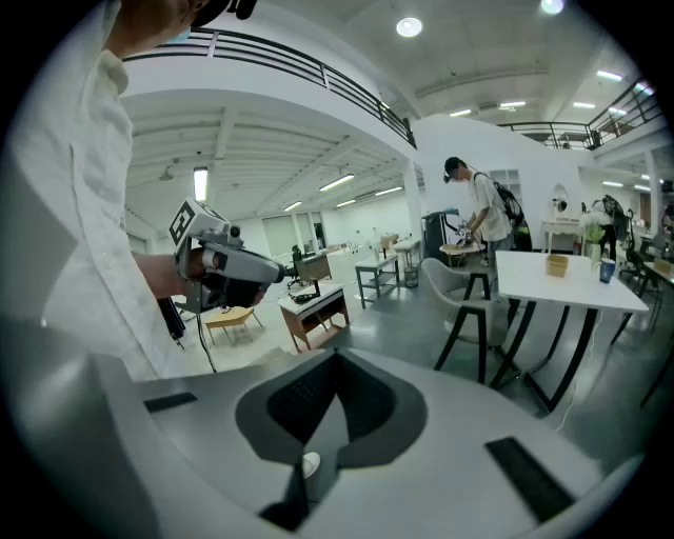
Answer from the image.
What's the z-distance of the spot at (317, 204) from the camera? No need to be exact. Say it as you would aloud. Answer: Five hundred eighty centimetres.
Depth reading at the spot at (266, 241)? No need to be exact. Say it as you would aloud. Answer: Five hundred seventy-five centimetres.
Has the spot at (335, 148) got more than 400 centimetres of space between it and the camera? (Y/N) Answer: N.
Does the camera see the spot at (434, 155) at a greater distance than the spot at (251, 217)? (Y/N) Answer: N.
Camera-to-spot at (445, 214) range? No need to be exact. Say it as you would aloud. Answer: Two hundred fifty centimetres.
camera to the spot at (300, 202) distance pls
No need to be exact. Say it as you would aloud. Answer: Five hundred nine centimetres.
What distance separates the spot at (266, 241) from the spot at (434, 155)? No need to be exact. Say it as you would aloud. Answer: Six hundred five centimetres.
